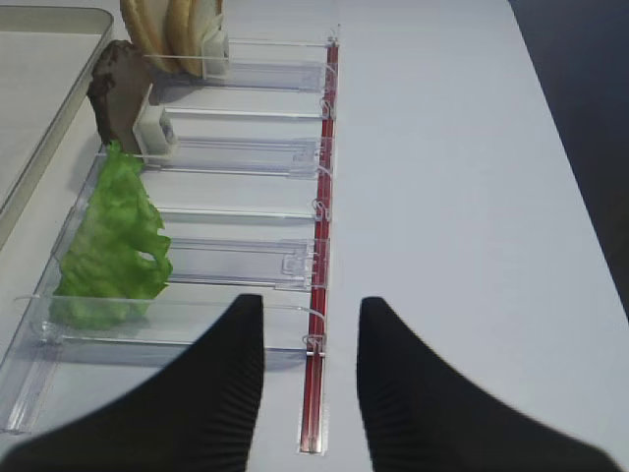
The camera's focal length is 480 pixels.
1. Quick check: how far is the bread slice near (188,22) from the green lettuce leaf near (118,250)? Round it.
21cm
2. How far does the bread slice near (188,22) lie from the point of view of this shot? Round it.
39cm
